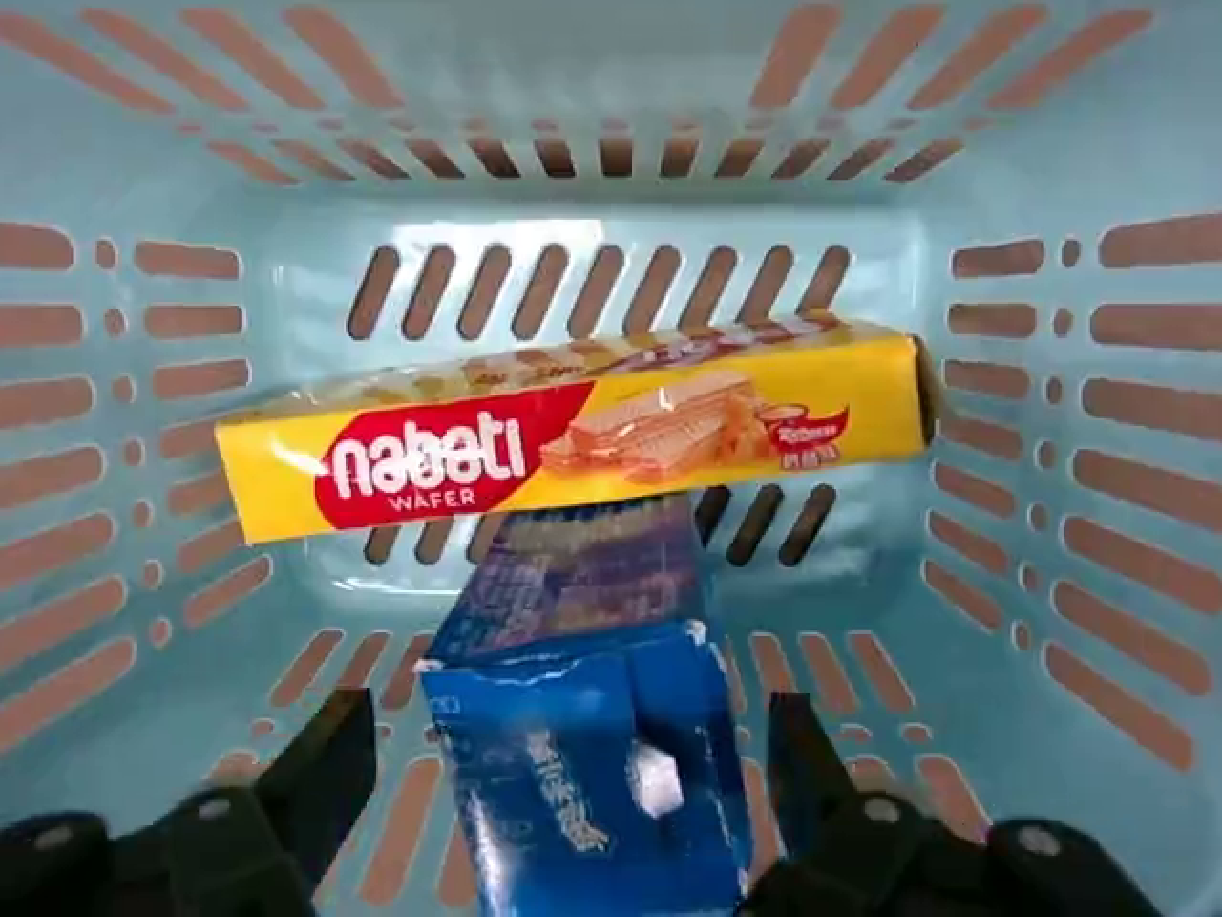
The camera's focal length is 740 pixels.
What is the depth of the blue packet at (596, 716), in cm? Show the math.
Real size ~ 5.3 cm
Edges: (441, 740), (728, 696)
Size in the image = sqrt((728 - 441)**2 + (740 - 696)**2) = 290 px
Depth = focal length * real size / size in the image = 740 * 5.3 / 290 = 13.5 cm
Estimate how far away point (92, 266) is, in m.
0.20
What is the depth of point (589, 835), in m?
0.14
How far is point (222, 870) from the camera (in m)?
0.08
